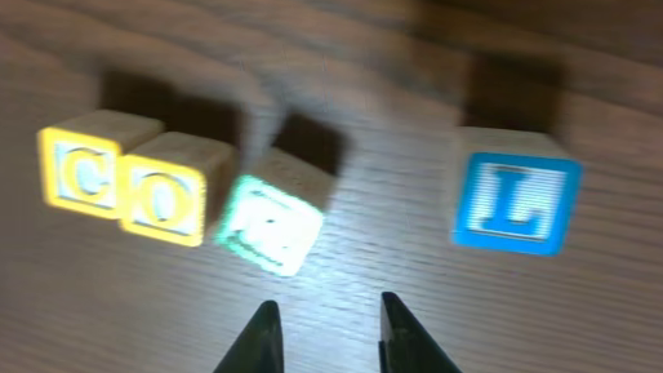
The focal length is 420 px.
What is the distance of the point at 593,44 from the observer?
0.131 metres

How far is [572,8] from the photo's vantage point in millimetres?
128

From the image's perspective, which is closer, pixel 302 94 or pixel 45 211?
pixel 302 94

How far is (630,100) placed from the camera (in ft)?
0.442

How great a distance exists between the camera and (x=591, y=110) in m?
0.138

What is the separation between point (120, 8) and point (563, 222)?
16.5 centimetres

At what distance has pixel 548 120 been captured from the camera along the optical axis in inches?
5.56

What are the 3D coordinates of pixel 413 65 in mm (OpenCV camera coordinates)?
(28, -41, 141)

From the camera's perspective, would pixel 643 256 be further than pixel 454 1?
Yes

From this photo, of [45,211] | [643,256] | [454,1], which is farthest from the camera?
[45,211]

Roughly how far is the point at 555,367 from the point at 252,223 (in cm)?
13.9

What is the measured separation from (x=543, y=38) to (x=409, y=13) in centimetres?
4.3

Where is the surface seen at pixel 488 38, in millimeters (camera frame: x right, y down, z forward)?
(50, -48, 134)

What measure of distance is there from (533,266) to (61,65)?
200 millimetres

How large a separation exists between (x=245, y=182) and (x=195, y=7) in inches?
2.62

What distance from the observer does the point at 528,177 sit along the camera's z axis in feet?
0.391

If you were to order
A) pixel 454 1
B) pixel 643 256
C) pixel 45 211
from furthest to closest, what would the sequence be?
pixel 45 211 → pixel 643 256 → pixel 454 1

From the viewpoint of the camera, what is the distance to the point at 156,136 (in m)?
0.157

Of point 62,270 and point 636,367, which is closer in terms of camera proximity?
point 636,367

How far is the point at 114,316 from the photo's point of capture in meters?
0.207

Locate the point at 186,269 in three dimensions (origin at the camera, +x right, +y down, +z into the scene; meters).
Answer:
(-0.066, 0.037, 0.188)

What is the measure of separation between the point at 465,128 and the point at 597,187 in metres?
0.050

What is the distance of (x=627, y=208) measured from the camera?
0.484 feet
